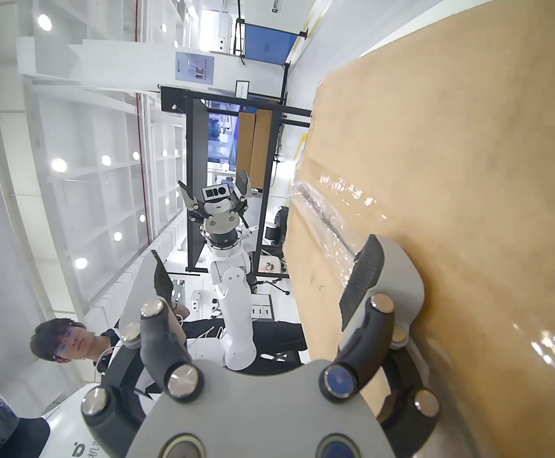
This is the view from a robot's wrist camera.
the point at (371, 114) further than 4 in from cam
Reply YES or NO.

YES

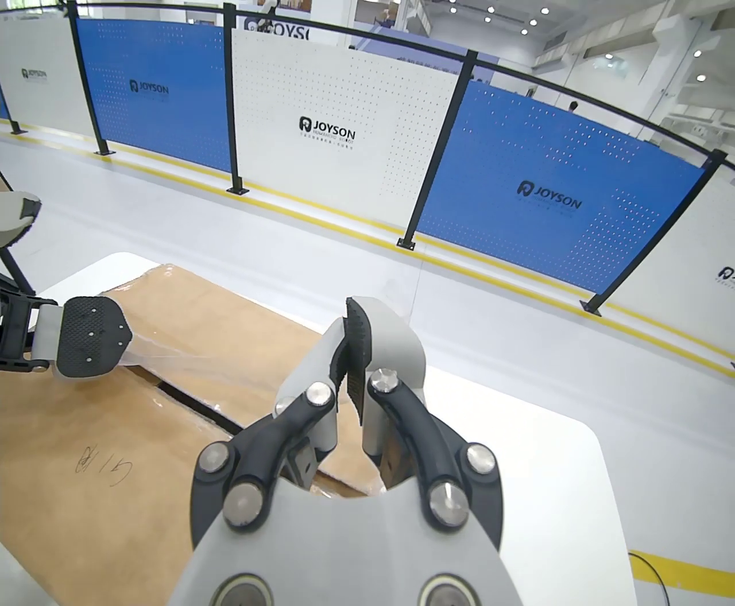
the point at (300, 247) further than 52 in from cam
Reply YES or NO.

YES

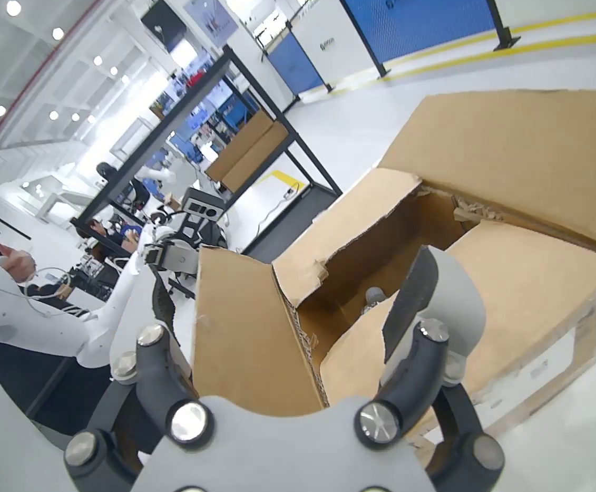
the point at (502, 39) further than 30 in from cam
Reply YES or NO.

YES

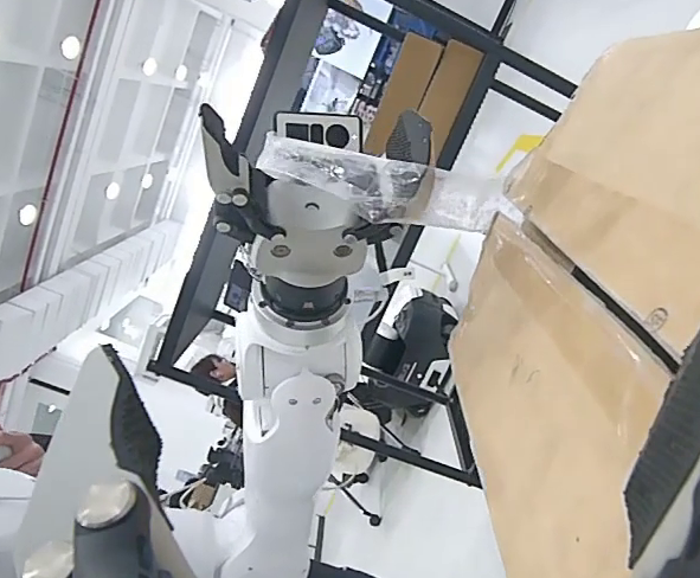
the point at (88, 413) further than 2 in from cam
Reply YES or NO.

YES

